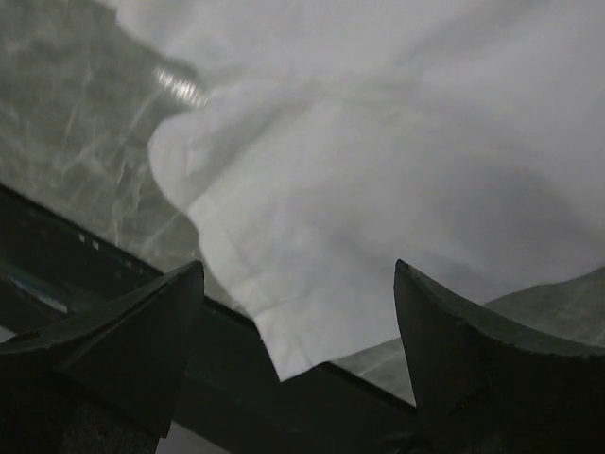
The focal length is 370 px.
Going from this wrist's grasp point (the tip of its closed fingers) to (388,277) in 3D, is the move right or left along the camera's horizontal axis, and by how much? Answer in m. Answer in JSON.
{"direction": "right", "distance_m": 0.049}

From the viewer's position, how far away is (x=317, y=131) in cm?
19.2

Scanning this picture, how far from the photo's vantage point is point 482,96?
0.554 ft

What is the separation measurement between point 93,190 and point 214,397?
0.555ft

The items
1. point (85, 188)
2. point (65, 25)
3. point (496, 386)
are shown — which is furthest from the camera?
point (85, 188)

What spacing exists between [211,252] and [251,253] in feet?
0.091

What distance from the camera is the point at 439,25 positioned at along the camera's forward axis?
163mm

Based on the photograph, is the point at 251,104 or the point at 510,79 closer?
the point at 510,79

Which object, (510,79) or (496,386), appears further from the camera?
(510,79)

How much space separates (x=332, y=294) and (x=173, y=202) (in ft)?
0.368

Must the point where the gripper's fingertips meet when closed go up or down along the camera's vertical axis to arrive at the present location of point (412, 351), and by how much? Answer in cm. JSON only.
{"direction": "down", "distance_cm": 2.3}

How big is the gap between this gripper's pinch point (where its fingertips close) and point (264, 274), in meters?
0.084

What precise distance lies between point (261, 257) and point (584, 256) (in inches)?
6.73

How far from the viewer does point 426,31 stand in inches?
6.51

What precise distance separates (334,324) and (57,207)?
20.3cm

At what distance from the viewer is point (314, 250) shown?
0.708ft

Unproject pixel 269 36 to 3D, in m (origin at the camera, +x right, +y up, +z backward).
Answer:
(-0.020, 0.093, -0.182)

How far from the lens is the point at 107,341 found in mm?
80

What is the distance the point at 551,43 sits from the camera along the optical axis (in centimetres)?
15.6

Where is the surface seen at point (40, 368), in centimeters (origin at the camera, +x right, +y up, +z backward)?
(-4.4, -2.4, -6.0)

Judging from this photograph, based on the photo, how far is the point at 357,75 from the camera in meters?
0.178

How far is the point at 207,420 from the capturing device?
0.930 ft

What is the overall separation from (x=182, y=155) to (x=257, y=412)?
18.8 cm

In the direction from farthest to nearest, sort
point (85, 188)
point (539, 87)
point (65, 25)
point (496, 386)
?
1. point (85, 188)
2. point (65, 25)
3. point (539, 87)
4. point (496, 386)

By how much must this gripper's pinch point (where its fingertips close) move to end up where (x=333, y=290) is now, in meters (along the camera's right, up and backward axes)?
(0.019, -0.021, -0.072)

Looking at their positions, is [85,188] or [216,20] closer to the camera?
[216,20]

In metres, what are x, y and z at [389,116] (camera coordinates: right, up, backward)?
(0.039, 0.053, -0.181)
